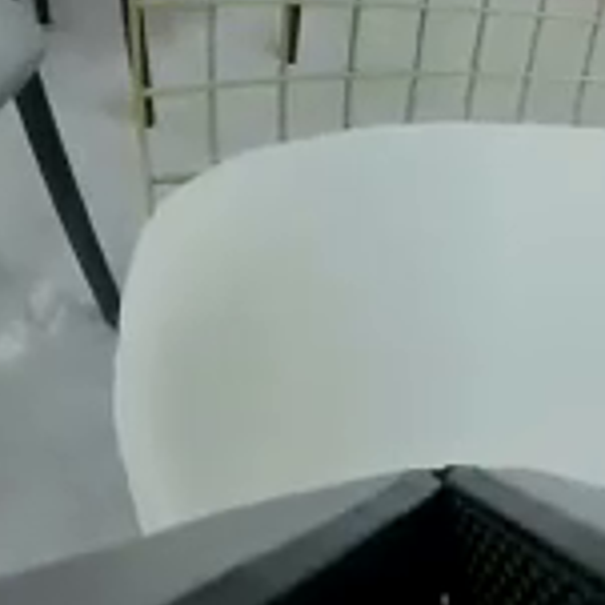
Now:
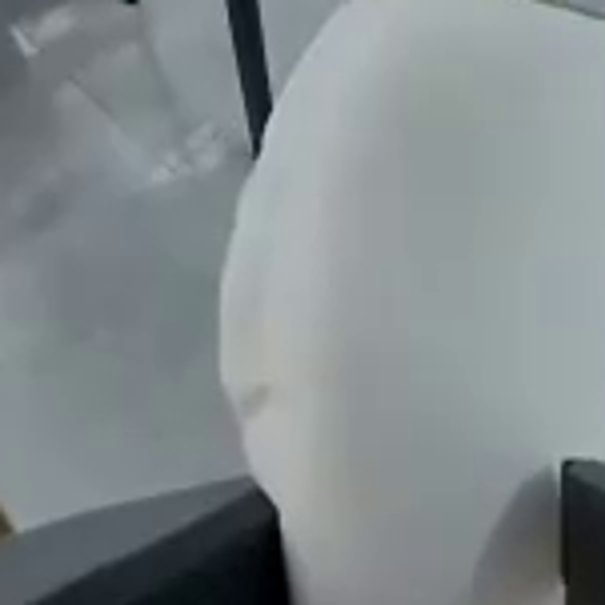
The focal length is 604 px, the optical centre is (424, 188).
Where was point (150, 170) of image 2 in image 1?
[3, 346]
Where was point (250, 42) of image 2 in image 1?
[72, 209]
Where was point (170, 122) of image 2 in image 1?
[12, 296]
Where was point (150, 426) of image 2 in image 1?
hidden
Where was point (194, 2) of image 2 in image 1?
[10, 176]
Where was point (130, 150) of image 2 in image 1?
out of view
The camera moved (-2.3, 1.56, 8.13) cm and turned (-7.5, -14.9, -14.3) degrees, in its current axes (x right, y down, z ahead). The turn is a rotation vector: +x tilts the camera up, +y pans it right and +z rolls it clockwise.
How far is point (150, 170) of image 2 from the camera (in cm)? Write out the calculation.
In image 1: (3, 346)
Lens distortion: too large to triangulate
Estimated depth ≈ 62.9 cm
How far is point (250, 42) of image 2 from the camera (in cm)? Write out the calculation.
In image 1: (72, 209)
Lens distortion: too large to triangulate
Estimated depth ≈ 52.9 cm
